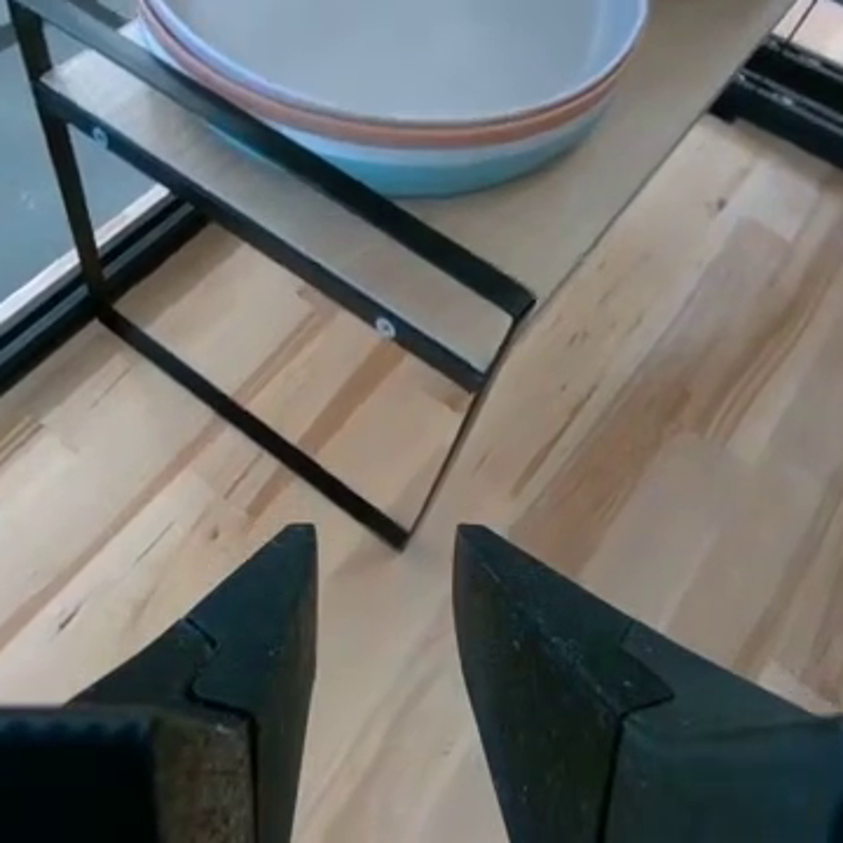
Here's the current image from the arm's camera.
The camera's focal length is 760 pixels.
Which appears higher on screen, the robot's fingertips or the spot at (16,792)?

In the shot, the robot's fingertips appear higher than the spot at (16,792).

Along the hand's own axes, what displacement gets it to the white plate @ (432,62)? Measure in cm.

In the end effector's own frame, reaching the white plate @ (432,62) takes a move of 3.0 cm right, 8.9 cm up and 22.8 cm forward.

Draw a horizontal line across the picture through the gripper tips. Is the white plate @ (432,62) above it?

Yes.

